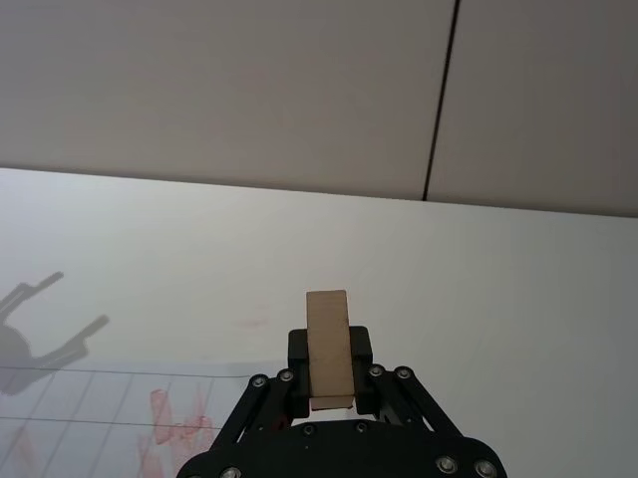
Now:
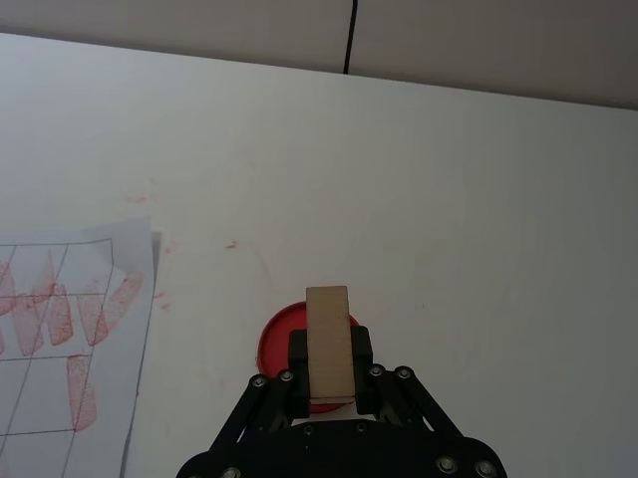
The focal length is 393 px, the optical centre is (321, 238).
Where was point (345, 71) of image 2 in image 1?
[424, 198]
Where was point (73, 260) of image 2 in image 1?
[215, 391]
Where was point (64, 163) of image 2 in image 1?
[202, 302]
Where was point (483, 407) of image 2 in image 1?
out of view
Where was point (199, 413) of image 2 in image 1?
out of view
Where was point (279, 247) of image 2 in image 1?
hidden
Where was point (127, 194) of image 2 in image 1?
[253, 328]
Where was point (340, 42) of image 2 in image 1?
[420, 175]
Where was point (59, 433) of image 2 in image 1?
out of view
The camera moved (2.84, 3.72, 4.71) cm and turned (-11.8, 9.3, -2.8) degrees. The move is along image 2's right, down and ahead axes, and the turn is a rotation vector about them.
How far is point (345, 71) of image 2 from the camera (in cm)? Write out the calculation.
Same point in image 1: (424, 198)
Lens distortion: small
Corrected for the turn = (424, 198) rotated by (11.8, -9.3, 2.8) degrees = (365, 119)
Shift in y = 119 − 71 = 48 px
Pixels from centre = 119 − 238 = -119 px
Depth = (focal length × move down − pixels from centre × move ahead) / shift = (393 × 3.72 − (-119) × 4.71) / 48 = (1461.96 − (-560.49)) / 48 = 2022.45 / 48 = 42.1 cm
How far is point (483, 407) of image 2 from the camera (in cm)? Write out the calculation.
Same point in image 1: out of view, so can't triangulate
Estimated depth ≈ 24.0 cm
